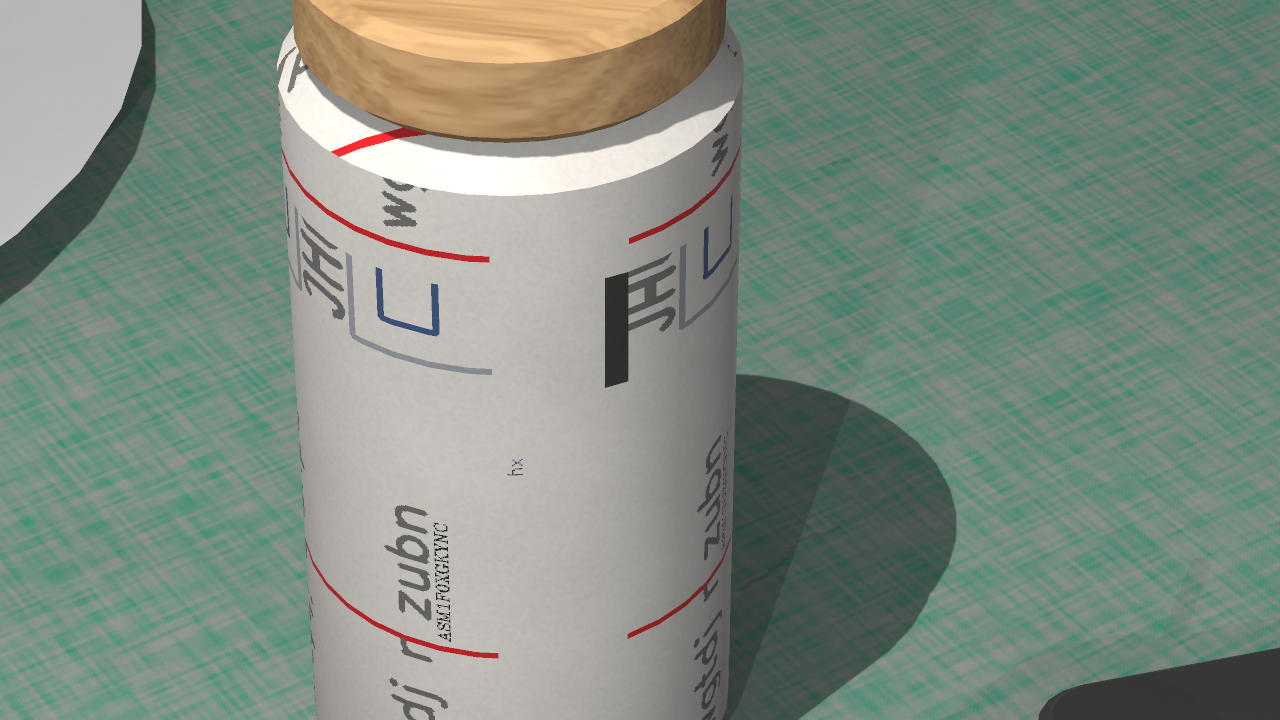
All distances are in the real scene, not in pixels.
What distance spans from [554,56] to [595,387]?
0.165ft

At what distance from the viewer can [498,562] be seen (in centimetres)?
52.7

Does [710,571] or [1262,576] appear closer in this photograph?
[710,571]

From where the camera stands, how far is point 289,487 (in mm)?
627

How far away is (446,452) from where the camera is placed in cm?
51.7

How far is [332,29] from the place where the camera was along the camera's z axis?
490mm

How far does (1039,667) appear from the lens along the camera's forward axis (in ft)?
1.95

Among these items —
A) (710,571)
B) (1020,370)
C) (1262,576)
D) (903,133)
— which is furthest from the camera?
(903,133)

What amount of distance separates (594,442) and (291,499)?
0.12 metres

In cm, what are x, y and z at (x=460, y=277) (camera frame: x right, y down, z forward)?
(-2.3, -1.0, 49.9)

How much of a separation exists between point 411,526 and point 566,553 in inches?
0.83

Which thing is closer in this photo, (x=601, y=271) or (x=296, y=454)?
(x=601, y=271)

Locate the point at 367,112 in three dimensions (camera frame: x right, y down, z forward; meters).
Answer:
(-0.034, -0.031, 0.497)

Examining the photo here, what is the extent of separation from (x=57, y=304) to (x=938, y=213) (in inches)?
6.04

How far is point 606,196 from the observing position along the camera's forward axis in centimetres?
49.4

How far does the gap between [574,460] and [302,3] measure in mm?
71

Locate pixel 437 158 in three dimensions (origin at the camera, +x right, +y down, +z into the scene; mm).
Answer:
(-25, -25, 492)

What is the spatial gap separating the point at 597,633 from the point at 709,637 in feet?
0.08

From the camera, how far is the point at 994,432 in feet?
2.10

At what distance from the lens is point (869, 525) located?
0.62 meters

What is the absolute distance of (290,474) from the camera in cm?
62.9

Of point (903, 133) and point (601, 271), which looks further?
point (903, 133)

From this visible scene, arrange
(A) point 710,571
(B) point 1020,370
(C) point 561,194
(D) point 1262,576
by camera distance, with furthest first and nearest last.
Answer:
1. (B) point 1020,370
2. (D) point 1262,576
3. (A) point 710,571
4. (C) point 561,194
